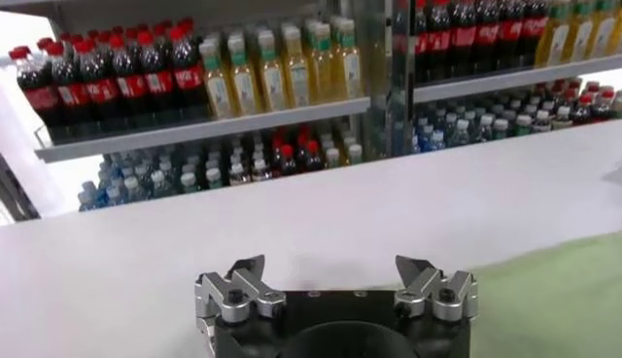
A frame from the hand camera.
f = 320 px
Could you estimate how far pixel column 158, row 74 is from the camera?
80.1 centimetres
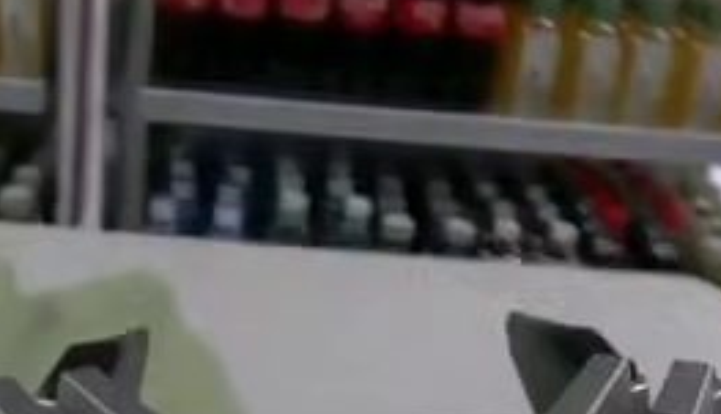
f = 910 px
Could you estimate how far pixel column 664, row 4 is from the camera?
110.5 centimetres
